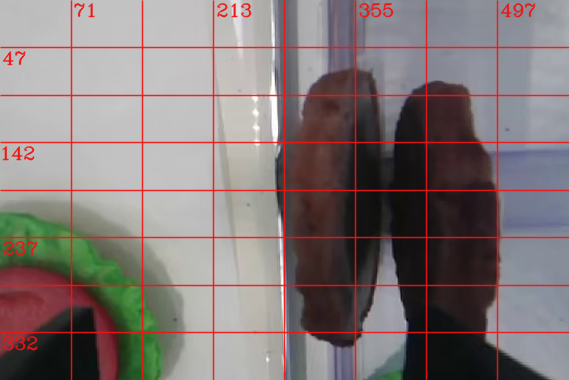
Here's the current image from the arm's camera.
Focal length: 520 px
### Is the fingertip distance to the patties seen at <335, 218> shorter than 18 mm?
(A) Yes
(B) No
B

